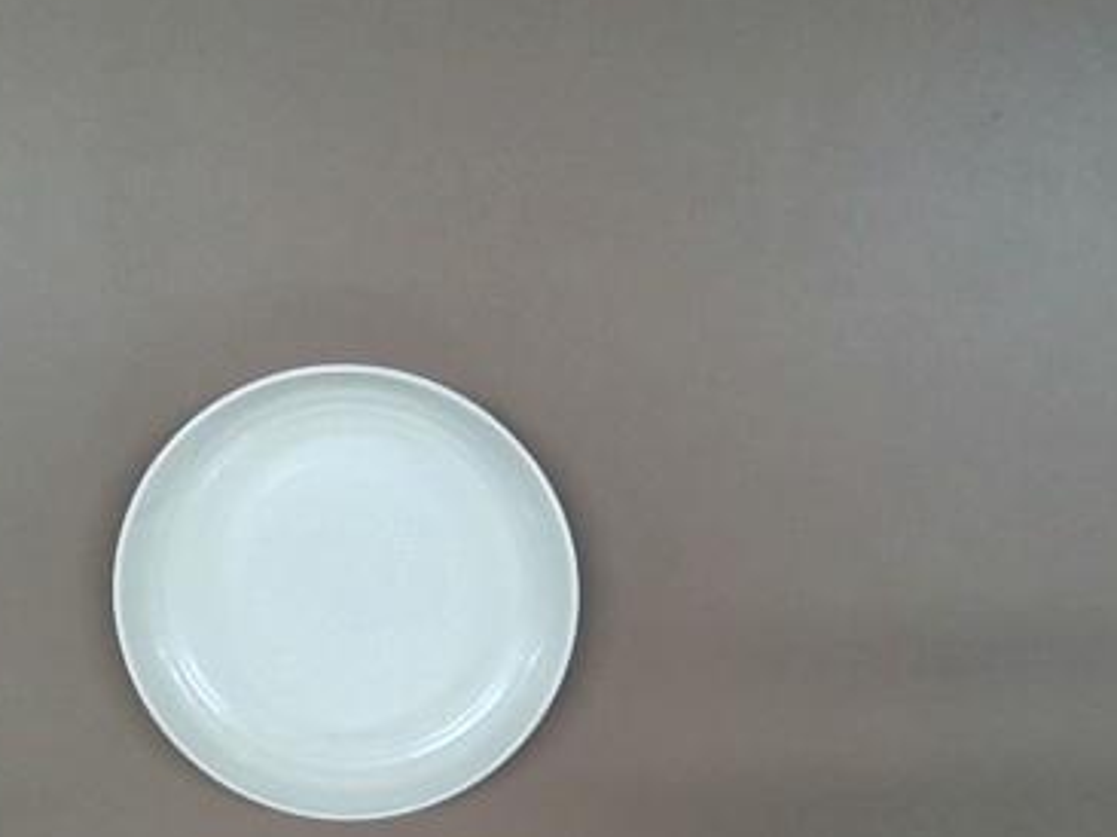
Locate a beige plate with one point. Don't guess: give missing if it isn't shown.
<346, 591>
